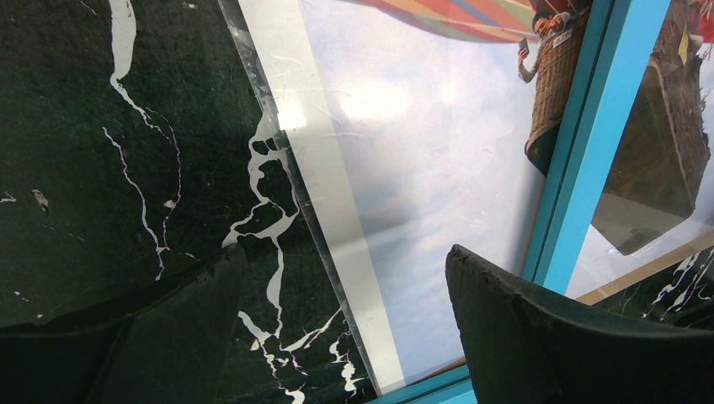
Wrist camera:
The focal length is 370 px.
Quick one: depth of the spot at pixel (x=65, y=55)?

9.9 centimeters.

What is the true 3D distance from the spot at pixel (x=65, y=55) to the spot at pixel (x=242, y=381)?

Somewhere around 16.3 centimeters.

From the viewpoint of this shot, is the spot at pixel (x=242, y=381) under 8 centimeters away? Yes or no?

no

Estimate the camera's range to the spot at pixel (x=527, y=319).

The spot at pixel (x=527, y=319) sits about 8.1 centimeters away.

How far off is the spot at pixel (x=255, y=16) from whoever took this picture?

10.8 centimeters, roughly.

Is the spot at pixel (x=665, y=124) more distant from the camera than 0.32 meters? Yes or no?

no

